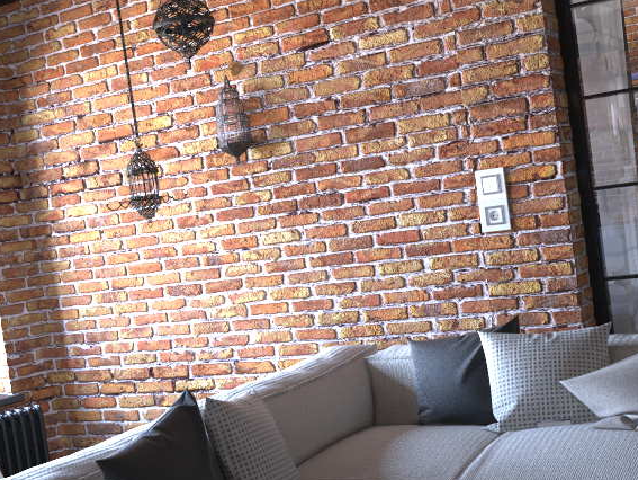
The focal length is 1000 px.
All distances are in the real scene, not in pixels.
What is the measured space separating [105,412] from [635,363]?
117 inches

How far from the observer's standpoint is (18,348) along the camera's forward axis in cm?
534

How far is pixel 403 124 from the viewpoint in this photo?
4.27m

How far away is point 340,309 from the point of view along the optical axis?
4519 mm

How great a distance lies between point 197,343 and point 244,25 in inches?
61.1

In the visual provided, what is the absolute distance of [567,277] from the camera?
3.98 m

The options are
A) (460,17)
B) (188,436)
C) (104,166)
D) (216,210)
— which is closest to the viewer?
(188,436)

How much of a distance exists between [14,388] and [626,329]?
316 centimetres

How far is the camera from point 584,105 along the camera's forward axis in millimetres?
4083

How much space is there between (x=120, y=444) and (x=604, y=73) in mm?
2413

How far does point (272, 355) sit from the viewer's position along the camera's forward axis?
473 cm

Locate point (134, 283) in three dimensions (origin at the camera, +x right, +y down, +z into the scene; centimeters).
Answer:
(-94, 22, 510)

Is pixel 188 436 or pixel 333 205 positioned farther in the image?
pixel 333 205

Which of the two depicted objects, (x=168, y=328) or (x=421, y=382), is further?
(x=168, y=328)

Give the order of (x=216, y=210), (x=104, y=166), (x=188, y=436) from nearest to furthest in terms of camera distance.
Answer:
(x=188, y=436) < (x=216, y=210) < (x=104, y=166)

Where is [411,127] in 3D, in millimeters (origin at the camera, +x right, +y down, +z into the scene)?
(394, -477, 4256)

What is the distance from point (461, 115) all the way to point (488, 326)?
2.91 ft

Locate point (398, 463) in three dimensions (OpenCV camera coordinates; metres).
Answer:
(0.27, 0.74, 3.30)

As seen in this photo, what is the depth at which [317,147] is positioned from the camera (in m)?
4.50

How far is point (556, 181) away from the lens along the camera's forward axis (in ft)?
13.0

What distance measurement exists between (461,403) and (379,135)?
128 cm

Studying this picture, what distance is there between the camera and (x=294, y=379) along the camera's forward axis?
375 centimetres

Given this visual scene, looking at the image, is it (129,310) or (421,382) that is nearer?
(421,382)
